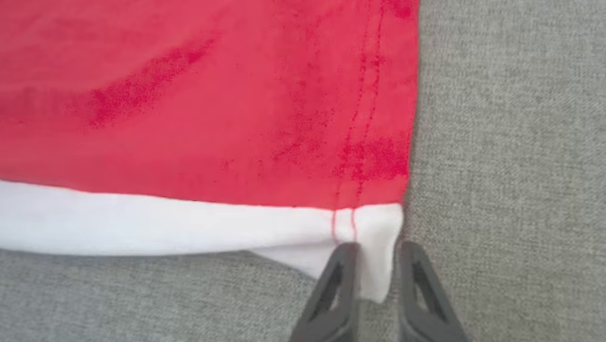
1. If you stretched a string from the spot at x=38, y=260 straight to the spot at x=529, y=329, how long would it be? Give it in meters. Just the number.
0.143
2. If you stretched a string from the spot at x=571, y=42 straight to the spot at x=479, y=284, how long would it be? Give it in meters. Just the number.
0.083
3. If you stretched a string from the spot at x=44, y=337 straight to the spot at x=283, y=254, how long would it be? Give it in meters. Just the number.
0.073
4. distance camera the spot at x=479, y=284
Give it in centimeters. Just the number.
10.3
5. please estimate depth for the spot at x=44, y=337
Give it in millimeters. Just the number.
136
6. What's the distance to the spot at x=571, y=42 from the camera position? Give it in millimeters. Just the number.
127
